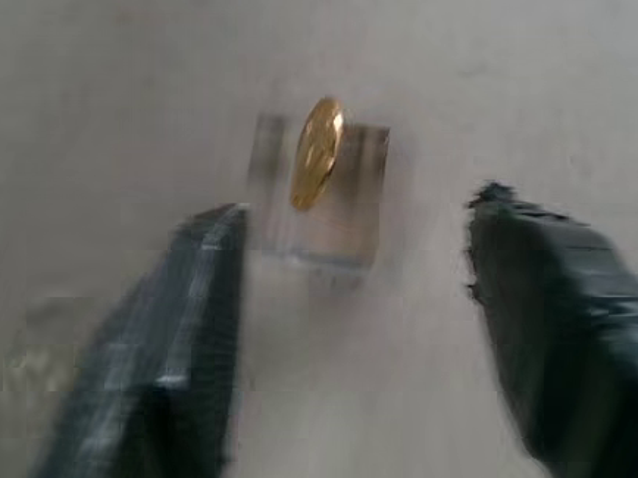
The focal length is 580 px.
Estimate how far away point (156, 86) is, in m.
0.151
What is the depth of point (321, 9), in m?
0.158
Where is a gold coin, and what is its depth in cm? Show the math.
Position in the image: (319, 141)
Edges: (300, 209), (332, 98)
Size in the image = √((332 - 300)² + (209 - 98)²) = 116 px
Real size ≈ 2.5 cm
Distance from the camera = focal length × real size / size in the image = 580 × 2.5 / 116 = 12.5 cm
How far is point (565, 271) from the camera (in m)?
0.071
